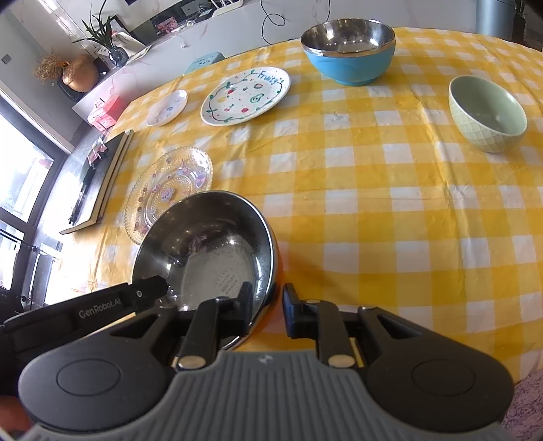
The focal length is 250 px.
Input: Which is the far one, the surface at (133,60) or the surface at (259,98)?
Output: the surface at (133,60)
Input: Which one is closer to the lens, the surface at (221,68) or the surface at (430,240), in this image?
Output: the surface at (430,240)
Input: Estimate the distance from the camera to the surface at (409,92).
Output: about 25.8 cm
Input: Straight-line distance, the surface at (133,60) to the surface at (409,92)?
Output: about 180.6 cm
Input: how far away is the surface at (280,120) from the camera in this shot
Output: about 30.7 cm
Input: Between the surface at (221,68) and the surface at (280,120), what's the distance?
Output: about 26.1 cm
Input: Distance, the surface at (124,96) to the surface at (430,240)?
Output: about 214.6 cm
